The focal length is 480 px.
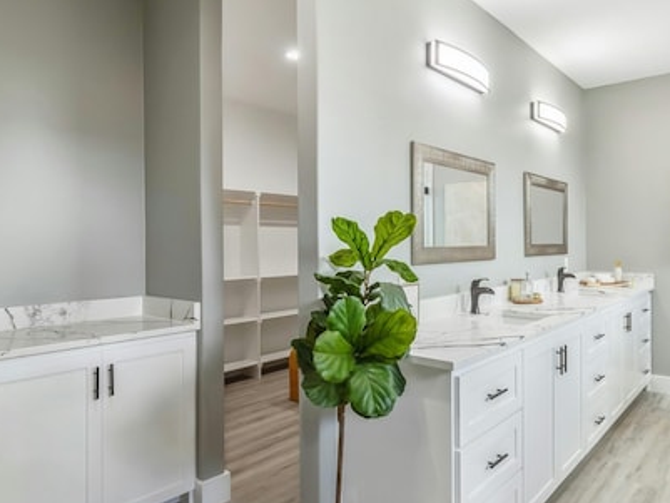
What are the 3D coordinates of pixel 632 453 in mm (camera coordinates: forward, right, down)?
(2771, 1861, 1265)

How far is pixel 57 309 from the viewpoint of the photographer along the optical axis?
255cm

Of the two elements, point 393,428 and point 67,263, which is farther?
point 67,263

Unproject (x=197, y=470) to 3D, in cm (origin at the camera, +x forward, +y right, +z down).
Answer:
(251, -68, 111)

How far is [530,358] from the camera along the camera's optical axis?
1967 millimetres

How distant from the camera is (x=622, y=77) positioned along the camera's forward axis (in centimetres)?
395

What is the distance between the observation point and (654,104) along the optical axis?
3.87 meters

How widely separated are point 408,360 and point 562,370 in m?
1.01

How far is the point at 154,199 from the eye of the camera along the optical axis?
2.78 meters

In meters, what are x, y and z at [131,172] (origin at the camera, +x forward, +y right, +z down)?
(2.81, -1.11, -0.43)

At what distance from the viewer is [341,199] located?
202 centimetres

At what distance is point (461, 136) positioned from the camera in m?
2.72

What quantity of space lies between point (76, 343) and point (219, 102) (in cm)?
133

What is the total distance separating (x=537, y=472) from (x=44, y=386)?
209 cm

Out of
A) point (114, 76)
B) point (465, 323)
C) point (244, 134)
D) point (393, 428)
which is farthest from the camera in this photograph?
point (244, 134)

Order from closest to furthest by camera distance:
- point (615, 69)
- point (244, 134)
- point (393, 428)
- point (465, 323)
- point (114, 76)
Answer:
point (393, 428)
point (465, 323)
point (114, 76)
point (615, 69)
point (244, 134)

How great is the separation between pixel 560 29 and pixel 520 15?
1.27 ft

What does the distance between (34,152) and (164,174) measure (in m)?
0.57

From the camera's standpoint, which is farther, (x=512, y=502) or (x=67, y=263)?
(x=67, y=263)

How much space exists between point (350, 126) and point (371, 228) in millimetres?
449

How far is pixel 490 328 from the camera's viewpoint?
211 centimetres

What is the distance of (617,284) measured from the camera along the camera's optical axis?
3.69 meters

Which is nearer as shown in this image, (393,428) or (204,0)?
(393,428)
